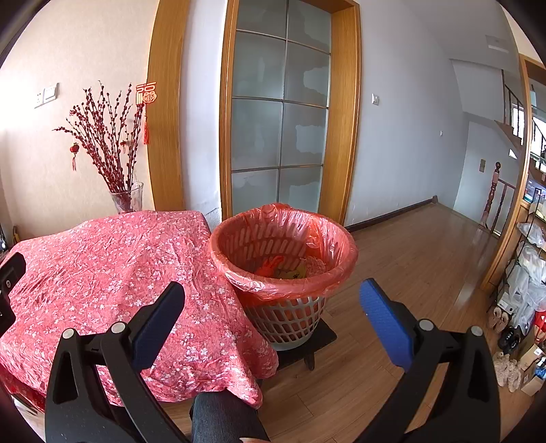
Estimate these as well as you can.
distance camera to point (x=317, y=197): 1.87 m
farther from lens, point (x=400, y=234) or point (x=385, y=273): Point (x=400, y=234)
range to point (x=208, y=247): 0.37 m
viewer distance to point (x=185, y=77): 0.75 m
